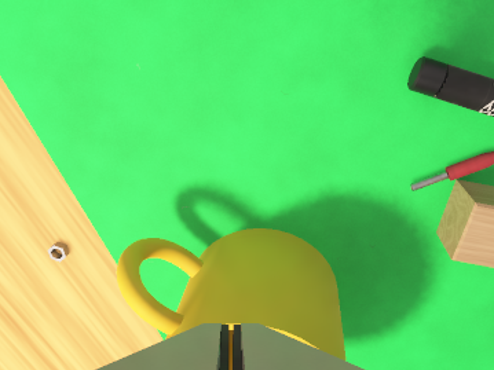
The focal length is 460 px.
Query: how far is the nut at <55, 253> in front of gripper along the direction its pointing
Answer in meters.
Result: 0.151 m
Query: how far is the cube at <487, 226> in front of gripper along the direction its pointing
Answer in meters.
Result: 0.084 m
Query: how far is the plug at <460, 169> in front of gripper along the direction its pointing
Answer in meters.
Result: 0.103 m
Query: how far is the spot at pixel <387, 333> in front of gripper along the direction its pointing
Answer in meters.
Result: 0.136 m
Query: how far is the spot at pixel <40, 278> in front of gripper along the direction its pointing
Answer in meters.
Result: 0.159 m
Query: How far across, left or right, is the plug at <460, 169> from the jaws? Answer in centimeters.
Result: right 10.8 cm
